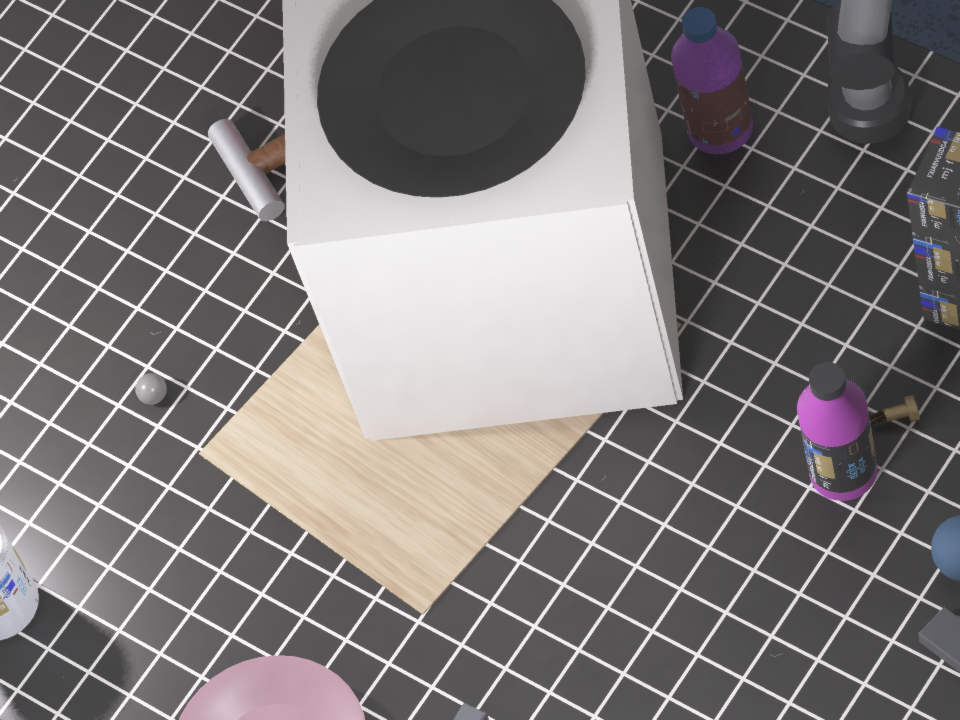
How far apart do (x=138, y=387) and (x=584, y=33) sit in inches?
22.08

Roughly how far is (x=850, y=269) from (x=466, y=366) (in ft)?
1.22

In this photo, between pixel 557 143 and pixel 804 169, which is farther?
pixel 804 169

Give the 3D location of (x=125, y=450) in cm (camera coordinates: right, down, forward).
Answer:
(-32.0, 8.2, 341.6)

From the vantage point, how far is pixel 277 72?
3.60 meters

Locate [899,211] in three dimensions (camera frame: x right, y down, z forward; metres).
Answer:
(0.377, -0.134, 3.407)

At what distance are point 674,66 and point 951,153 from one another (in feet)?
1.03

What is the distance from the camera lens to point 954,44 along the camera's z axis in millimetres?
4283

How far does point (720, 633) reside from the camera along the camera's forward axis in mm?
3225

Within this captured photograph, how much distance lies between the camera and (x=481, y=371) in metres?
3.28

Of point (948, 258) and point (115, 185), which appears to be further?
point (115, 185)

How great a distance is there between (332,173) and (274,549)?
39.0 centimetres

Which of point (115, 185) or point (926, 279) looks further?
point (115, 185)

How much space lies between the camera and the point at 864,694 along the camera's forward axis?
3.17 m

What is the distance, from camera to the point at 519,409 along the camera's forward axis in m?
3.34

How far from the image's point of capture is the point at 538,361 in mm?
3269

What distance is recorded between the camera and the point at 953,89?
346.2cm
